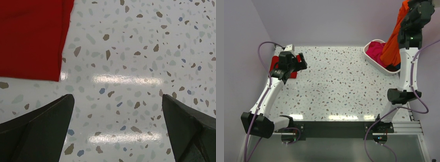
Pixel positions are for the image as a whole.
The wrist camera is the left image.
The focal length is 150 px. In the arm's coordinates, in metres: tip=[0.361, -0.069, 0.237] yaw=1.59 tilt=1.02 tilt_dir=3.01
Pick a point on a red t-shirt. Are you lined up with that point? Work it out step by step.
Red t-shirt: pixel (32, 24)
Going straight down, the gripper lands at: (98, 97)
Offset right in the picture: about -0.146 m
Offset up in the picture: about 0.150 m
Picture right, in the arm's axes = (cos(yaw), sin(yaw)) = (cos(1.59), sin(1.59)) = (-0.019, 1.000)
Picture up, in the arm's axes = (-sin(yaw), cos(yaw)) = (-1.000, -0.019)
Move = offset right * picture right + offset up * picture up = -0.146 * (-0.019, 1.000) + 0.150 * (-1.000, -0.019) = (-0.147, -0.149) m
Target = tip + move = (0.361, -0.069) + (-0.147, -0.149) = (0.214, -0.218) m
Length of the move = sqrt((-0.147)^2 + (-0.149)^2) = 0.209 m
Lined up (within 0.02 m)? 0.209 >= 0.02, so no
